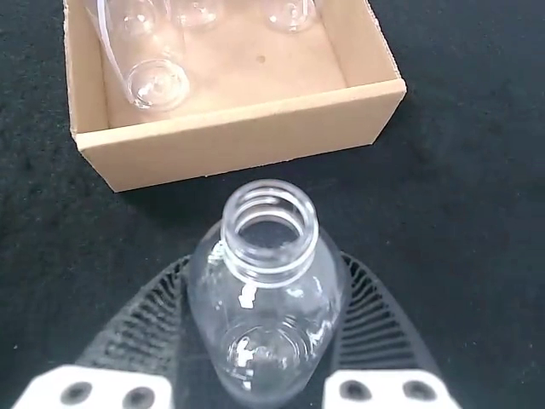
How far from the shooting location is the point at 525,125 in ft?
0.763

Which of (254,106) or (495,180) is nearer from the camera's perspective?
(254,106)

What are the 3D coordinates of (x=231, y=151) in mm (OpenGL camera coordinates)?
(-18, 24, -187)

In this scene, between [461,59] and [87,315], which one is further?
[461,59]

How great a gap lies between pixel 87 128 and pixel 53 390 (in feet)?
0.423

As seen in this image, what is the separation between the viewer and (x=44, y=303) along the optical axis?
7.29 inches

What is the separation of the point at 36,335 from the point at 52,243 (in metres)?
0.044

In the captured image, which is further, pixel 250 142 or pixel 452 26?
pixel 452 26

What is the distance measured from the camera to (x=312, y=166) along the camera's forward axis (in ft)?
0.705

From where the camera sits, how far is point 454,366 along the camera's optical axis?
0.606ft

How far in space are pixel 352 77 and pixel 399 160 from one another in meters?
0.055

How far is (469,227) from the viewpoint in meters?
0.208

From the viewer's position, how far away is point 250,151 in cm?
19.2

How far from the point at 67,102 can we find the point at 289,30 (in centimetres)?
13.8

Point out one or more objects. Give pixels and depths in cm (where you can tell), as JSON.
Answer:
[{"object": "black counter", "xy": [460, 214], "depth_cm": 21.1}, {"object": "clear bottle", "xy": [268, 298]}, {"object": "cardboard box", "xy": [248, 137], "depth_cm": 17.9}]

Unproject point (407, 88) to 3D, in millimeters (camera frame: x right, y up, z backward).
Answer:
(85, 68, -237)

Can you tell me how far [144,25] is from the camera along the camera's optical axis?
235 mm

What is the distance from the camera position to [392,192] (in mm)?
213
